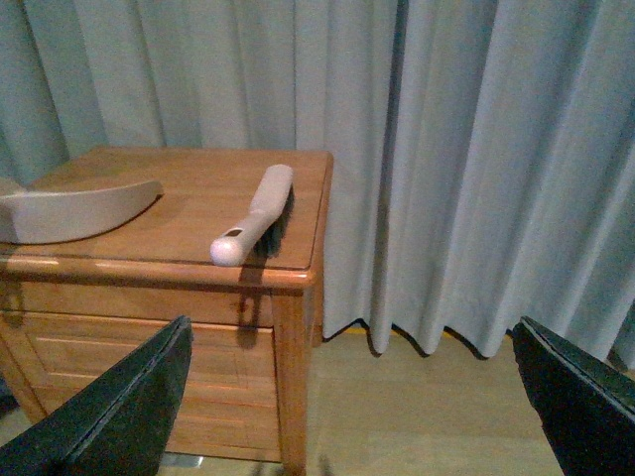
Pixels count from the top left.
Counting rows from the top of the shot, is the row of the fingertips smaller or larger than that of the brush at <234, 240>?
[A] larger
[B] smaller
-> A
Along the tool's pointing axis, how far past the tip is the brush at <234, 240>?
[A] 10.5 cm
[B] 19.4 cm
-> B
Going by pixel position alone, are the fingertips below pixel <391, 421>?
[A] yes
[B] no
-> B
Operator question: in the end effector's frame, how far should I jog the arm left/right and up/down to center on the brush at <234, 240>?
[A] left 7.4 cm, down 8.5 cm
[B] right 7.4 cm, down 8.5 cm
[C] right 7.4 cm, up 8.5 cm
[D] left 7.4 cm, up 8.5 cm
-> A
